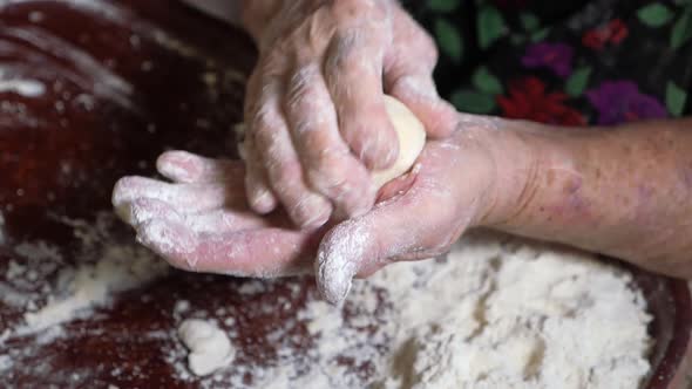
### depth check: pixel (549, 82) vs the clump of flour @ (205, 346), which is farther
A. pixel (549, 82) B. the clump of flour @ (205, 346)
A.

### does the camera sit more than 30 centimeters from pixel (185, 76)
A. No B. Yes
B.

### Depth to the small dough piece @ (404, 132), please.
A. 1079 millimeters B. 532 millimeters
B.

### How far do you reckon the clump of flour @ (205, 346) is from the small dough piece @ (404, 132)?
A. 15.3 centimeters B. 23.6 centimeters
A.

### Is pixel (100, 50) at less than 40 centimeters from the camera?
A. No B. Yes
A.

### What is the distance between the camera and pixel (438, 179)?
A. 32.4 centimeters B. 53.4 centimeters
B.

